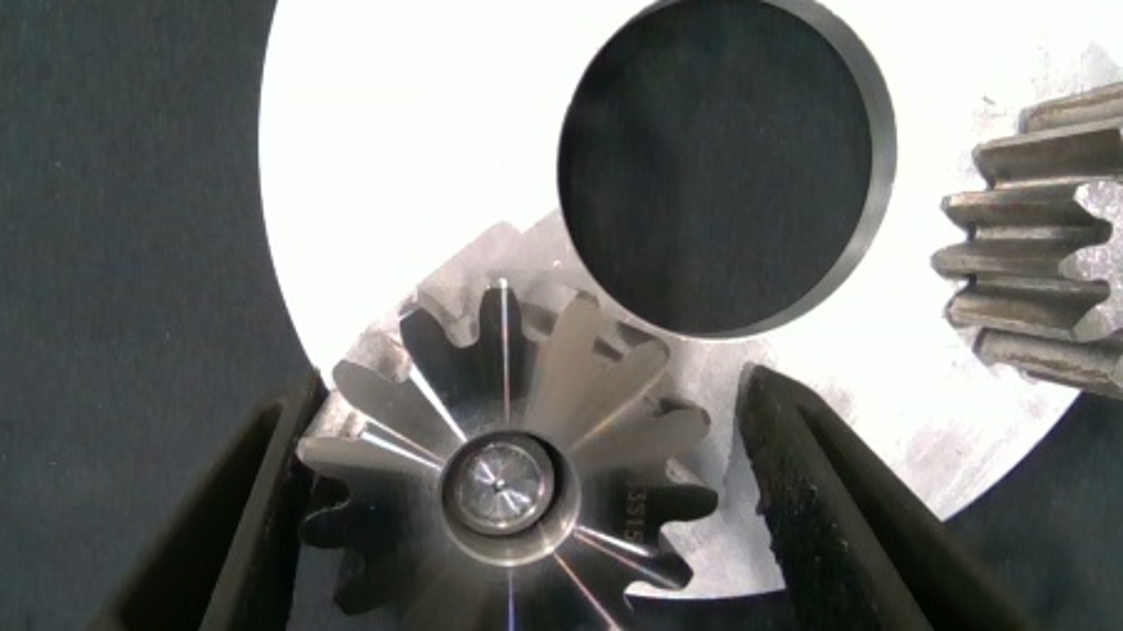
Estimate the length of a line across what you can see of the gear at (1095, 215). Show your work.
Actual size ≈ 4.0 cm
Edge pixels: (1095, 90), (1095, 391)
Apparent size = 391 - 90 = 301 px
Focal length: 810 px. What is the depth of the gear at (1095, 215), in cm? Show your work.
Distance from the camera = focal length · actual size / apparent size = 810 · 4.0 / 301 = 10.8 cm
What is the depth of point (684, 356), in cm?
12.7
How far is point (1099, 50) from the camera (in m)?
0.116
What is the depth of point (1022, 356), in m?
0.119
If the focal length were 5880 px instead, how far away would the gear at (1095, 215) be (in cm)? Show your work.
Distance from the camera = focal length · actual size / apparent size = 5880 · 4.0 / 301 = 78.1 cm
